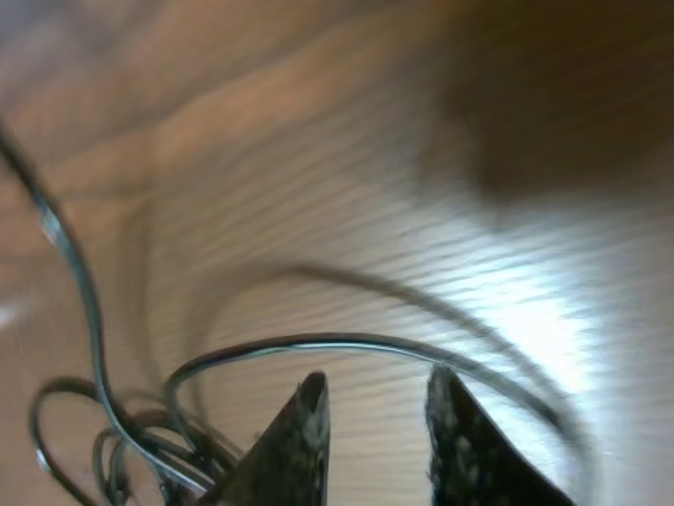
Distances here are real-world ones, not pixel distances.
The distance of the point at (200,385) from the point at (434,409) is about 13.9 centimetres.
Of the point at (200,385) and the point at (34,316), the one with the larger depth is the point at (34,316).
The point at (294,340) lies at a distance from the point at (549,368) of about 8.4 centimetres.
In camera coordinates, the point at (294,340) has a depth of 16.3 centimetres.
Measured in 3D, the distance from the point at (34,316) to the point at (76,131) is 11.1 centimetres.
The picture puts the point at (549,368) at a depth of 12.6 centimetres.
